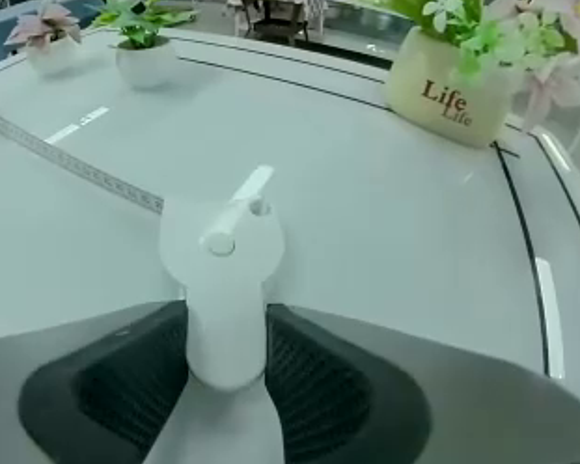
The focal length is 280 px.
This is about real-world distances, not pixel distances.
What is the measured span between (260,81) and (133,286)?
0.24 meters

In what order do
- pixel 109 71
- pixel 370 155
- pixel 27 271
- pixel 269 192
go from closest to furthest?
pixel 27 271 < pixel 269 192 < pixel 370 155 < pixel 109 71

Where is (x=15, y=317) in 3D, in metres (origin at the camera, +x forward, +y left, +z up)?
(0.096, 0.124, -0.049)

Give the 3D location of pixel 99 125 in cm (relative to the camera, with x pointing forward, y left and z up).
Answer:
(18.5, 15.6, 8.3)

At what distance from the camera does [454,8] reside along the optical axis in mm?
164

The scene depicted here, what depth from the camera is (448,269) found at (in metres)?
0.16

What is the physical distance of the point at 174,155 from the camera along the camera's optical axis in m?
0.18

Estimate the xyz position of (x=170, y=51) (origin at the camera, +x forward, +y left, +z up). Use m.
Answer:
(0.208, 0.108, 0.167)

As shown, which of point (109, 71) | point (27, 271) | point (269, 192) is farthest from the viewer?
point (109, 71)

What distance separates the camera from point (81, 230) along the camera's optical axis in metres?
0.13

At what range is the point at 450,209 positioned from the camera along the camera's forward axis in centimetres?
18.9

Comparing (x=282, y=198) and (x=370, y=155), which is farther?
(x=370, y=155)

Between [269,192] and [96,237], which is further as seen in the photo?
[269,192]

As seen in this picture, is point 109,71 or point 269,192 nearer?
point 269,192

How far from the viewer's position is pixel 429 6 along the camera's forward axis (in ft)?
0.57

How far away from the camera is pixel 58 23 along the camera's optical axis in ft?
0.60

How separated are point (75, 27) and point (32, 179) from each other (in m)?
0.21

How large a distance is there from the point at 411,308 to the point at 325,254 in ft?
0.17

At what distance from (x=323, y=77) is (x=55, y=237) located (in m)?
0.31

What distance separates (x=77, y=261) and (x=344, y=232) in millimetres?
145

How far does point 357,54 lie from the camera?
2.76 m

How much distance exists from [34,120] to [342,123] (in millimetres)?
285

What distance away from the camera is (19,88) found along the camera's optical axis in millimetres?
203
